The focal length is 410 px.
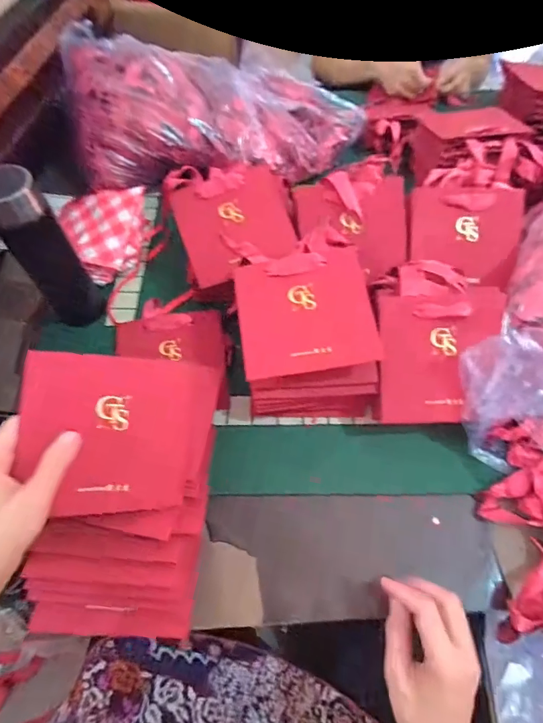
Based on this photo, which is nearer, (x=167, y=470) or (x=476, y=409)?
(x=167, y=470)

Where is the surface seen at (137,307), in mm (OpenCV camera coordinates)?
(-192, -77, 581)

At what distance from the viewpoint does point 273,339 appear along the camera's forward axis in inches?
16.73

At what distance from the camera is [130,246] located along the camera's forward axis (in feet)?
1.975

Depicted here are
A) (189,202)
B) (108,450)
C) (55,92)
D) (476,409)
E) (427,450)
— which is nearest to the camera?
(108,450)

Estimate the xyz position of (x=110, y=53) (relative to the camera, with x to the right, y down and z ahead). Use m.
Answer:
(-0.238, -0.458, 0.603)

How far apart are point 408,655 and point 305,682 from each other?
0.170m

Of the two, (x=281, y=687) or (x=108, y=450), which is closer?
(x=108, y=450)

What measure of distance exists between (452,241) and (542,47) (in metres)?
1.971

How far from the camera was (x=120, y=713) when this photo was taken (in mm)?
410

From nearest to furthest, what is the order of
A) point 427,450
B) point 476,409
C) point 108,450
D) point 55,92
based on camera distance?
point 108,450 → point 476,409 → point 427,450 → point 55,92

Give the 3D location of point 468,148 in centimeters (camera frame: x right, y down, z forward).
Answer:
(28.8, -31.0, 59.2)

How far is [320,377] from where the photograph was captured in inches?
18.27

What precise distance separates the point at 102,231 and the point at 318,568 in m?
0.528

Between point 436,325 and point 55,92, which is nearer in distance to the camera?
point 436,325

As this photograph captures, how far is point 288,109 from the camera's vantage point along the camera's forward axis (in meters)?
0.685

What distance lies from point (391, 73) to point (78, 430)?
0.904 meters

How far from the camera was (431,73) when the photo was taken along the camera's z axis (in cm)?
83.8

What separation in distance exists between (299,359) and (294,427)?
11.4 cm

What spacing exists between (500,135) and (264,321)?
47.8cm

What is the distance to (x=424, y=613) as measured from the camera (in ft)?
1.107

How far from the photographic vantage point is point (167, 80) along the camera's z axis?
0.603 meters

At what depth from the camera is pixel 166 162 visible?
2.094 ft
